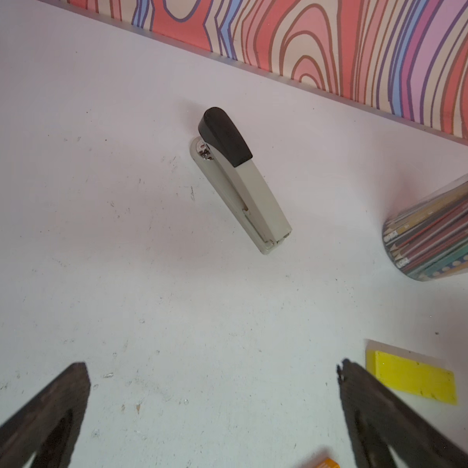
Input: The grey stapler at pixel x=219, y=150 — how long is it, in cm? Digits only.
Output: 13.8
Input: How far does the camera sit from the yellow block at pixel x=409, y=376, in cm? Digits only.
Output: 25.1
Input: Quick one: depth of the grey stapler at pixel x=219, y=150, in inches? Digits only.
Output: 10.2
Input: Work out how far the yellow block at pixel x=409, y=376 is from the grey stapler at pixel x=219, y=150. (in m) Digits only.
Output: 0.274
